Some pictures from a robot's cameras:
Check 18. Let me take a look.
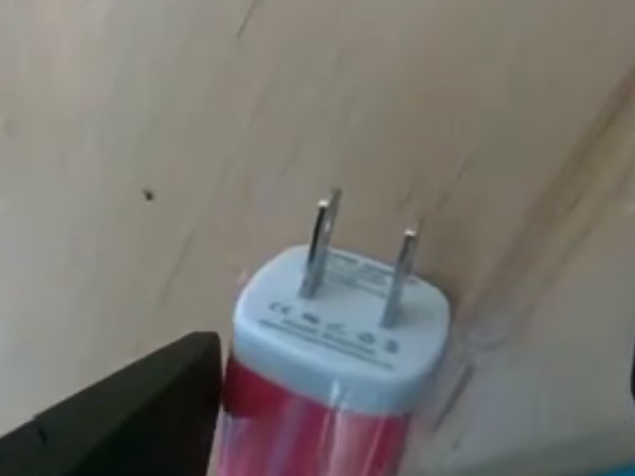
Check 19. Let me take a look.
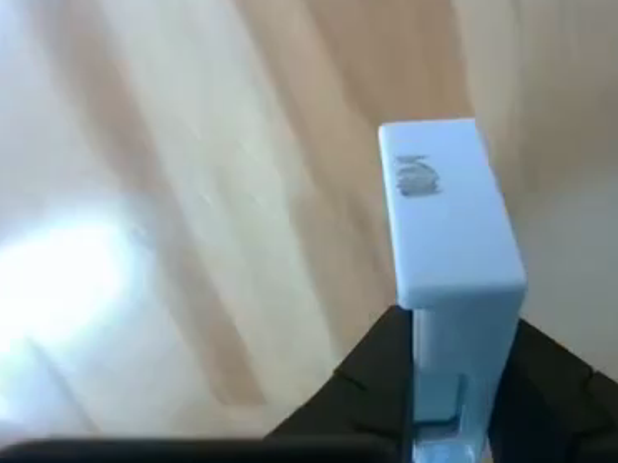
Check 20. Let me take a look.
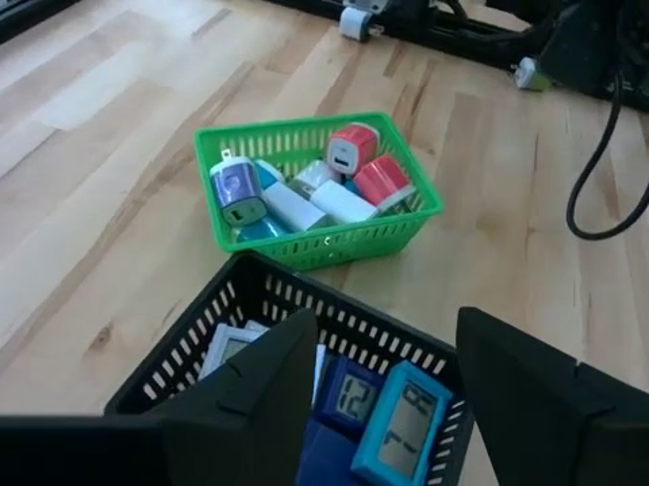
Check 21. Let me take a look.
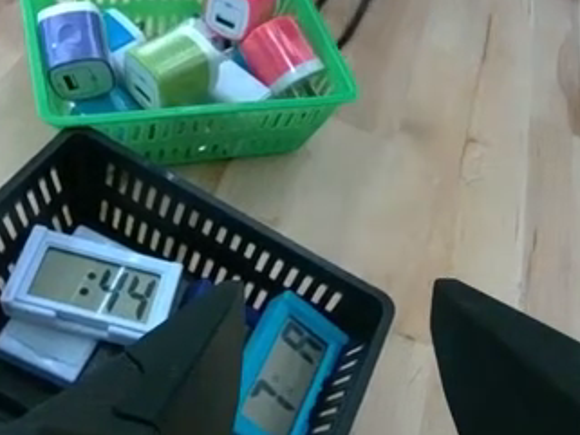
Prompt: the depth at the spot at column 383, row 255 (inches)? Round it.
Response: Roughly 13 inches

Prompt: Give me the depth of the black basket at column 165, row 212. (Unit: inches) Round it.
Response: Roughly 10 inches

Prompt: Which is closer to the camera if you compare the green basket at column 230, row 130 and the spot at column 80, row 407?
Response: The spot at column 80, row 407

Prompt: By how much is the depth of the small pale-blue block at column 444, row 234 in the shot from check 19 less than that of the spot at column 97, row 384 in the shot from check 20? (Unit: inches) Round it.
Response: 7 inches

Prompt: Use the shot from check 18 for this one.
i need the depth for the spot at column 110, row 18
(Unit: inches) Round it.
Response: Roughly 5 inches

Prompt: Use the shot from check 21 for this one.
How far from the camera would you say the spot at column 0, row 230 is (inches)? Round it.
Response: Roughly 9 inches

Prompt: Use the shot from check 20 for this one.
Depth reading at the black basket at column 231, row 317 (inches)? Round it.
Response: Roughly 11 inches

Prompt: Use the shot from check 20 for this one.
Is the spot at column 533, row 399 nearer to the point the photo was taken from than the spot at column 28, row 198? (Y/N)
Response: Y

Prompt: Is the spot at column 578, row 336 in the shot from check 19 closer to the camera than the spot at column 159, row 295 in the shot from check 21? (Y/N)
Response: Y

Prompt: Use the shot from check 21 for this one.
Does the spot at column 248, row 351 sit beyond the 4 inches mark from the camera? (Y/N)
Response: Y

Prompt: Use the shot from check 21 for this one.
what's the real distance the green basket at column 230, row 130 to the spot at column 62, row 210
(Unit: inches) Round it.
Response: Roughly 3 inches

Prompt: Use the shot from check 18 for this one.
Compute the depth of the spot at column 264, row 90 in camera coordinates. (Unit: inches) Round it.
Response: Roughly 5 inches

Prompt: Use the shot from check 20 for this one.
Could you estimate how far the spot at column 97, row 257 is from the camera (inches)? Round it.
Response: Roughly 12 inches

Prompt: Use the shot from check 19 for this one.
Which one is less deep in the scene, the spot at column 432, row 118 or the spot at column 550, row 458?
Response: The spot at column 550, row 458

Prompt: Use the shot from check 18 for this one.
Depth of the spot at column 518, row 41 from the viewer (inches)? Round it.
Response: Roughly 4 inches

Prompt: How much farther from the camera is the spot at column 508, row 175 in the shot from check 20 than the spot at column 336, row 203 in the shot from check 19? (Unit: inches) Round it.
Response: 12 inches

